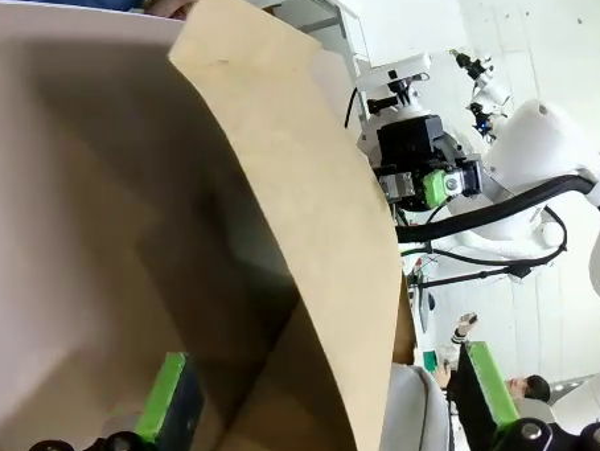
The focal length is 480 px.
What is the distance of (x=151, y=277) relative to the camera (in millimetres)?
215

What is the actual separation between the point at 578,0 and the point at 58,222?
3.284 metres

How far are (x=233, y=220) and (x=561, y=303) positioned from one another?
352.4cm

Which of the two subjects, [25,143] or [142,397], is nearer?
[25,143]

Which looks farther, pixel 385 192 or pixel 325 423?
pixel 385 192

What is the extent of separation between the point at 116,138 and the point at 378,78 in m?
0.323

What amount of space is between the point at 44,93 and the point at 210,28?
0.234ft

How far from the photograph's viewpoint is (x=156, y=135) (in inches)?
9.34

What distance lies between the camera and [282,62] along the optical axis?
0.253 metres

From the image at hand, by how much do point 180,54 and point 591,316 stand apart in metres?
3.814

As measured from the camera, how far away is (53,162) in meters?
0.164

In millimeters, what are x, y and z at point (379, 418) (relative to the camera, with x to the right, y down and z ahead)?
(36, 86, 201)

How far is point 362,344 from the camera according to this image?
7.93 inches

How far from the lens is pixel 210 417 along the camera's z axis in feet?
0.770

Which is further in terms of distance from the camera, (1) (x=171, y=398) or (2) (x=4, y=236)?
(2) (x=4, y=236)

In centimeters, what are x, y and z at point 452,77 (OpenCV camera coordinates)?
(98.3, -94.4, 287.6)

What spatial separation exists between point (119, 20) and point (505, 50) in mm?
3030

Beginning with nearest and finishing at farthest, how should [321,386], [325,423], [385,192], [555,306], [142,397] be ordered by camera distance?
[142,397] < [325,423] < [321,386] < [385,192] < [555,306]

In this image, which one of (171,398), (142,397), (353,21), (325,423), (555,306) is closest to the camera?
(171,398)

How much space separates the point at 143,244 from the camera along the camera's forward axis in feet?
0.699

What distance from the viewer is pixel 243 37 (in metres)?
0.188

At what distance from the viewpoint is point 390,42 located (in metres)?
1.909

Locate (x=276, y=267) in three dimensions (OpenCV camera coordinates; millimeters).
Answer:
(-17, 32, 360)
